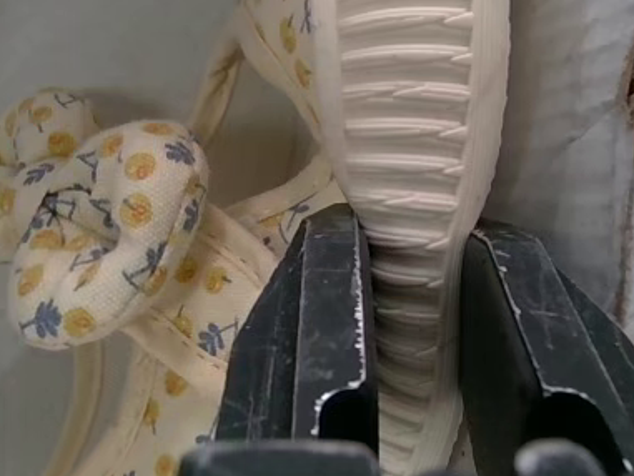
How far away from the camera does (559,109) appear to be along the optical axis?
8.4cm

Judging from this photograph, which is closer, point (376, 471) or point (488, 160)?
point (376, 471)

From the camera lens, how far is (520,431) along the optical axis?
0.213 ft

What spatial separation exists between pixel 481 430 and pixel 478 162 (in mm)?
32

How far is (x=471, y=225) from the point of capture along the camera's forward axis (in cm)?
8.3

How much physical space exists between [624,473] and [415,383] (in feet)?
0.124

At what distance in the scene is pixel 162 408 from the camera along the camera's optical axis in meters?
0.135

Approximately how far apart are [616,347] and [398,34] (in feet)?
0.143

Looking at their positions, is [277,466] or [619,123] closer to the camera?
[277,466]

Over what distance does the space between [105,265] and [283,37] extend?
0.168 feet

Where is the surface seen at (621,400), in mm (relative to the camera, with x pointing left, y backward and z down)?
(-29, -61, 15)

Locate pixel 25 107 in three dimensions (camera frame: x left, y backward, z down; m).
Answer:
(0.070, -0.162, -0.032)

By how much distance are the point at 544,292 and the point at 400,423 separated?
0.111ft

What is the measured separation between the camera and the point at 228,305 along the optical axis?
128 millimetres

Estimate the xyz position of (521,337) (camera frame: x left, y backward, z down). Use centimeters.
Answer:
(-2.1, -6.6, 1.0)

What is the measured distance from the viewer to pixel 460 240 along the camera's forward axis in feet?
0.270

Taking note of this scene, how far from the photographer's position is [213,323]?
0.130 m

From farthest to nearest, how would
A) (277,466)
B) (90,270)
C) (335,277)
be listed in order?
1. (90,270)
2. (335,277)
3. (277,466)

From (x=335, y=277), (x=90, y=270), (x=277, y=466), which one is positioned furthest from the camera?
(x=90, y=270)

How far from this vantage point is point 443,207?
8.1 cm

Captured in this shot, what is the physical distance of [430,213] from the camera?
0.082 meters

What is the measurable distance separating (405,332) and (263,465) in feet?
0.132

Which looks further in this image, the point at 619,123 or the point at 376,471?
the point at 619,123
